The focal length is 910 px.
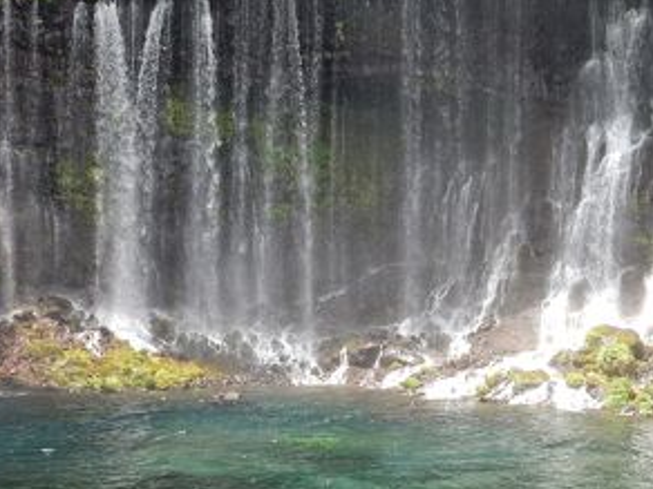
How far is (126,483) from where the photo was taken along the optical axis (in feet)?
49.1

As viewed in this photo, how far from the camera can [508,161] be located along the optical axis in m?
36.8

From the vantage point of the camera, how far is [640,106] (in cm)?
3618

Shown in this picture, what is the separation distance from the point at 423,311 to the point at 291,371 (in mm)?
6537

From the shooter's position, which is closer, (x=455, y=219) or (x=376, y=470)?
(x=376, y=470)

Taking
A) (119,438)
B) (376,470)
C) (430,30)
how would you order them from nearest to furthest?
(376,470)
(119,438)
(430,30)

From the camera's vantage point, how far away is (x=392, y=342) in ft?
107

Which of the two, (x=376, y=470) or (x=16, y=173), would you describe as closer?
(x=376, y=470)

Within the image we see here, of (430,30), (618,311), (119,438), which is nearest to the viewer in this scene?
(119,438)

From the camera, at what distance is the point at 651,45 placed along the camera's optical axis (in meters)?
36.7

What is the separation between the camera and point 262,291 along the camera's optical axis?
35.7 m

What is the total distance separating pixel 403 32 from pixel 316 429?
21015 millimetres

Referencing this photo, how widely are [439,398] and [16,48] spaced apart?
19648 millimetres

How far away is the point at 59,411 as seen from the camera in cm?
2312

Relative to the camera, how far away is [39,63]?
33827mm

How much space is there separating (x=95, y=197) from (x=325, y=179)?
29.1ft

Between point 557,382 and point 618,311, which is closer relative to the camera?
point 557,382

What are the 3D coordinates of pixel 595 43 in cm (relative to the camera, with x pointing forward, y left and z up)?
(3714, -1102, 816)

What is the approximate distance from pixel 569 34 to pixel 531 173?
6.03 m

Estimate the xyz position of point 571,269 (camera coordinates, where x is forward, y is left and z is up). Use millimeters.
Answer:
(33444, -9183, -931)

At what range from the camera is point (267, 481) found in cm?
1518

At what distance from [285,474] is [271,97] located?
75.4ft

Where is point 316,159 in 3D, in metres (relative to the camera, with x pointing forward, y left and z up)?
(36.65, 0.35, 3.33)
